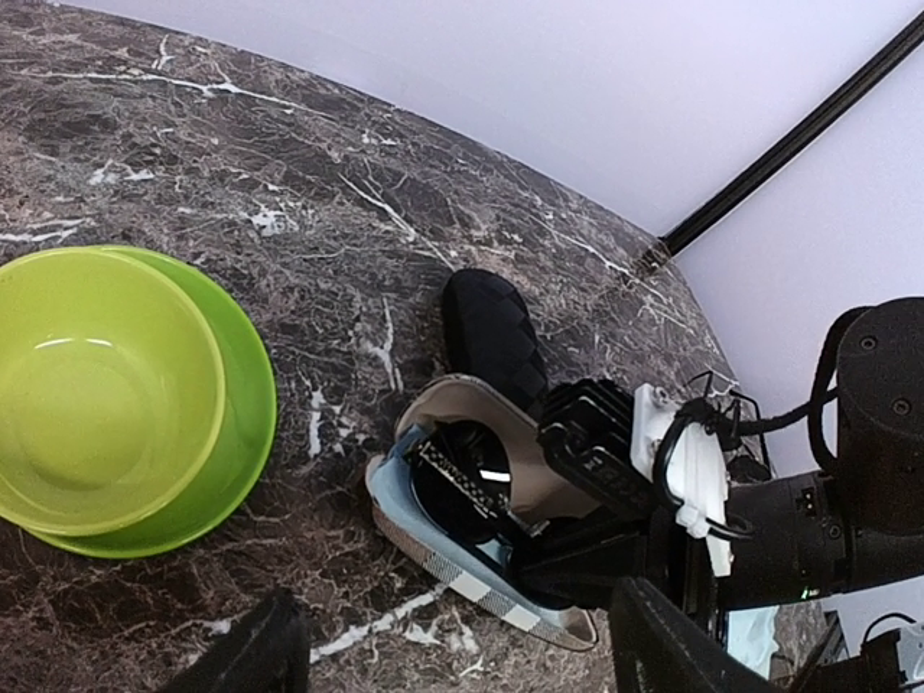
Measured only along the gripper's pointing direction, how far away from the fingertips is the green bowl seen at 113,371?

9.7 cm

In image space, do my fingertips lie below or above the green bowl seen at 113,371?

below

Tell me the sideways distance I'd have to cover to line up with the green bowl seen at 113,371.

14.8 cm to the left

